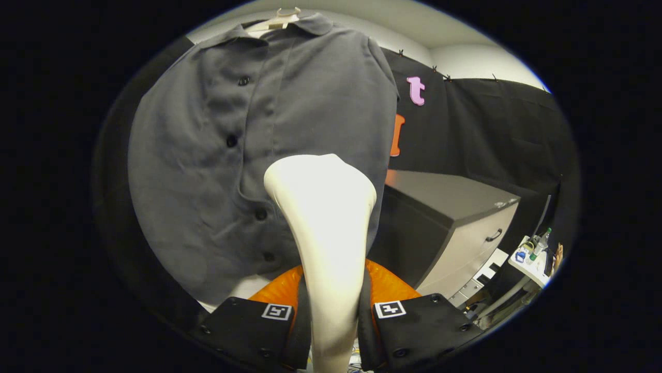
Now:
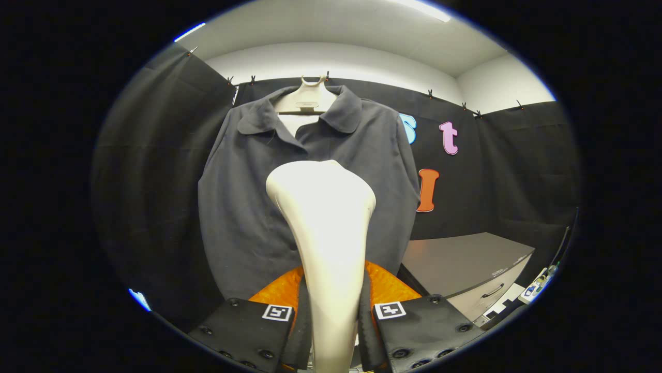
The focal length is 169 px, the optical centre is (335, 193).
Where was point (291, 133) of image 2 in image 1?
[255, 37]
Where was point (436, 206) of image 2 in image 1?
[401, 151]
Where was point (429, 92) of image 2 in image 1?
[400, 51]
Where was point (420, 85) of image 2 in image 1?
[392, 46]
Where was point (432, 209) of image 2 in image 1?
[398, 153]
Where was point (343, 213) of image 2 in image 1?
moved
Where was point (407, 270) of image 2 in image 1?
[394, 190]
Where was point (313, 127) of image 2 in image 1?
[280, 31]
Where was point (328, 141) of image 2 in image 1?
[293, 39]
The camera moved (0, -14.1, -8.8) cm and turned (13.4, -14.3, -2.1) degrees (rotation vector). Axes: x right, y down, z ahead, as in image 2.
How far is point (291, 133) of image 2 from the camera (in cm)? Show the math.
In image 1: (255, 37)
Lens distortion: too large to triangulate
Depth by eye ≈ 31.1 cm
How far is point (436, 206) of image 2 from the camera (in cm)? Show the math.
In image 1: (401, 151)
Lens distortion: too large to triangulate
Depth by eye ≈ 104.6 cm
